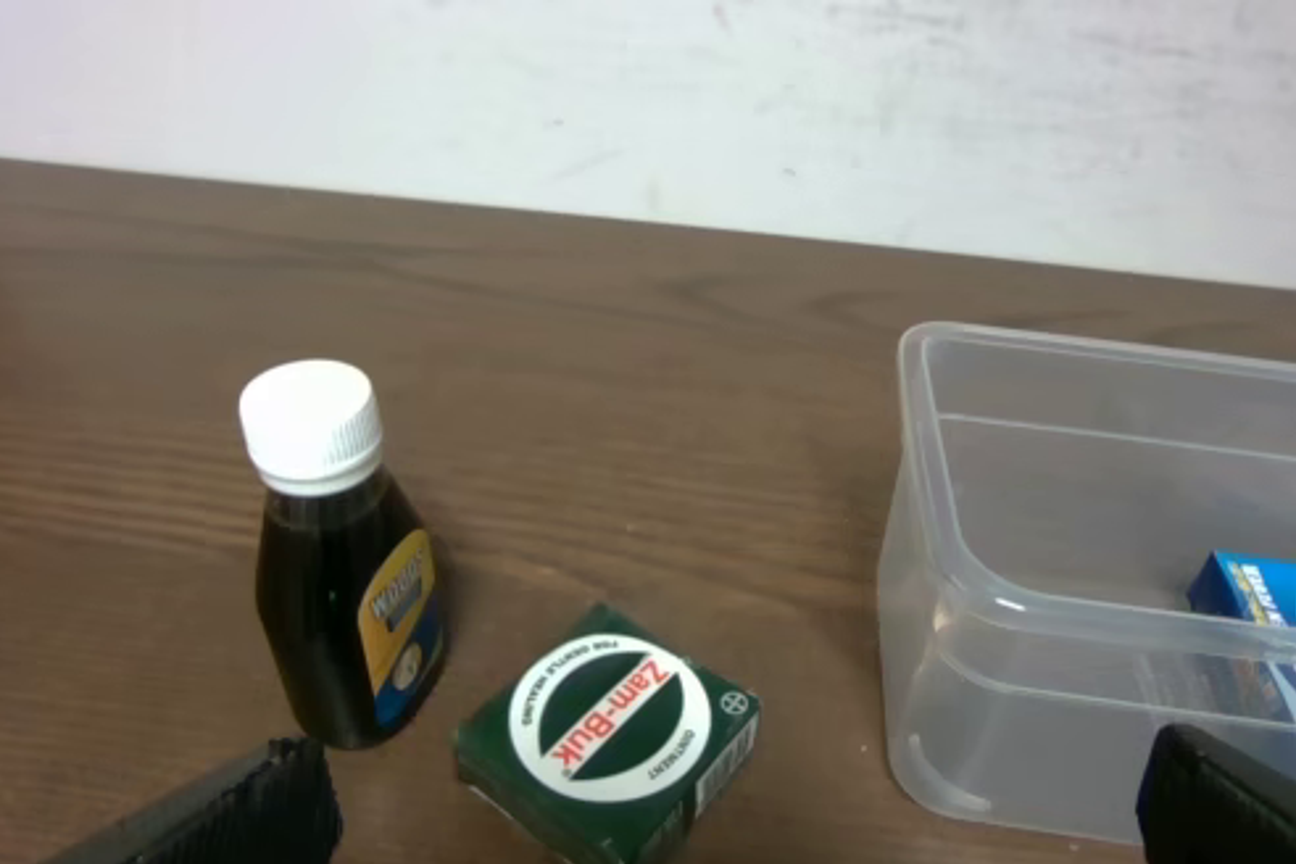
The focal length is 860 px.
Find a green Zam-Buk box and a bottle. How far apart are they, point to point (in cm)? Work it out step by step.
Green Zam-Buk box: at (601, 749), depth ≈ 23.1 cm
Bottle: at (351, 604), depth ≈ 22.0 cm
Offset in the image plane ≈ 7.5 cm
Depth offset = 23.1 - 22.0 = 1.1 cm
Distance = √(offset in the image plane² + depth offset²) = √(7.5² + 1.1²) = 7.6 cm
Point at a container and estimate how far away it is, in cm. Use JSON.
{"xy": [1112, 459], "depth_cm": 31.2}
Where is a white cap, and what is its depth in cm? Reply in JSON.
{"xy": [304, 406], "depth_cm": 20.0}
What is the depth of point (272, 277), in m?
0.48
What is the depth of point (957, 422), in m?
0.30
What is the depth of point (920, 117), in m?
0.53
